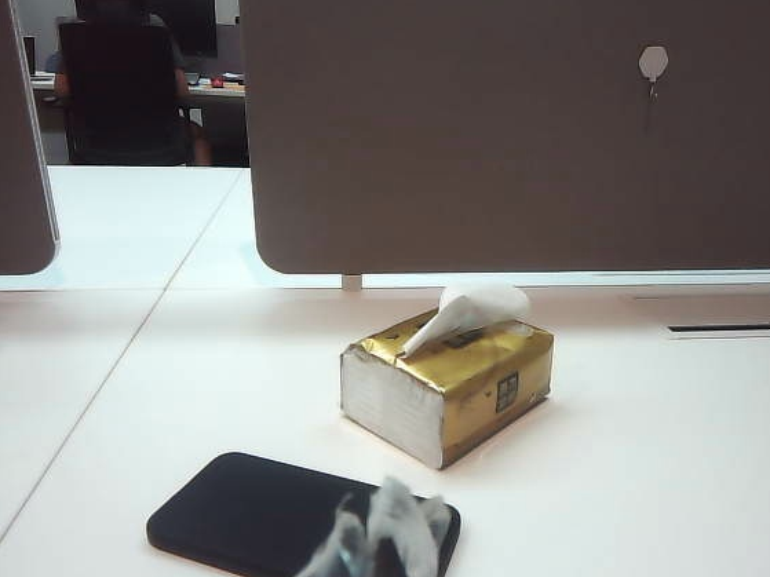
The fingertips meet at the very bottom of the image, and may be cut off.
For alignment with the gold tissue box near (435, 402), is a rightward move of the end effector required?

yep

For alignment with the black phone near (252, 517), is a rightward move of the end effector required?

nope

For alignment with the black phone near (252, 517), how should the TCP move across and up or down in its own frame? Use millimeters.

left: 90 mm, down: 193 mm

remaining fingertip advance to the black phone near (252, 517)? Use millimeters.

182 mm

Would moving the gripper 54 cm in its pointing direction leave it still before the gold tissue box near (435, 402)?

nope

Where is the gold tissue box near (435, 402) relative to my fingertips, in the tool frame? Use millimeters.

right: 12 mm, down: 166 mm, forward: 251 mm

